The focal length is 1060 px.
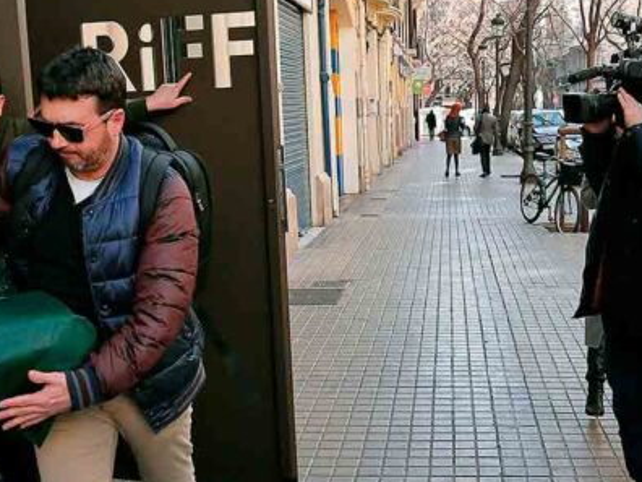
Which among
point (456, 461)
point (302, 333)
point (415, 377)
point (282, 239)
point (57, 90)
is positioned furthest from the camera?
point (302, 333)

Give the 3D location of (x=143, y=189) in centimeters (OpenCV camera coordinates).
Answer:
(-49, -14, 304)

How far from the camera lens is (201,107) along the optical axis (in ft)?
14.5

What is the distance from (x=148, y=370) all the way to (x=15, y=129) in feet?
5.95

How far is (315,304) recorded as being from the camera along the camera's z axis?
992 cm

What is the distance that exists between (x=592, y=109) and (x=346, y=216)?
1416cm

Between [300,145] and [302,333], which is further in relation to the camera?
[300,145]

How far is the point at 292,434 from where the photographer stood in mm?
4522

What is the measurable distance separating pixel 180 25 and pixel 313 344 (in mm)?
4179

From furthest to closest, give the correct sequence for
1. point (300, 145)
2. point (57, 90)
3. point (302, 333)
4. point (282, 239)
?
point (300, 145) → point (302, 333) → point (282, 239) → point (57, 90)

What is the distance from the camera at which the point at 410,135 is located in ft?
197

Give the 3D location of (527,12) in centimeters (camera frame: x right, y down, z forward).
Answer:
(401, -439, 2028)

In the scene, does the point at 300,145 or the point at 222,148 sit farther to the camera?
the point at 300,145

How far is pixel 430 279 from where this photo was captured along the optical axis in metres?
11.1

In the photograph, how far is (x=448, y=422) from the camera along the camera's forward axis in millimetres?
5981

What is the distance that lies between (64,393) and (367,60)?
26.5 meters

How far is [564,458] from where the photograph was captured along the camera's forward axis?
5.27m

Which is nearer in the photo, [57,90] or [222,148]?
[57,90]

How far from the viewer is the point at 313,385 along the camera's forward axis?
6940 millimetres

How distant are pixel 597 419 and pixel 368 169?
821 inches

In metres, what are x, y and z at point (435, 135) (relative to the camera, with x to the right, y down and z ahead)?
(5.86, -5.30, 53.41)

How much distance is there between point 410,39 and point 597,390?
47.0 meters

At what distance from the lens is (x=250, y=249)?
4455mm
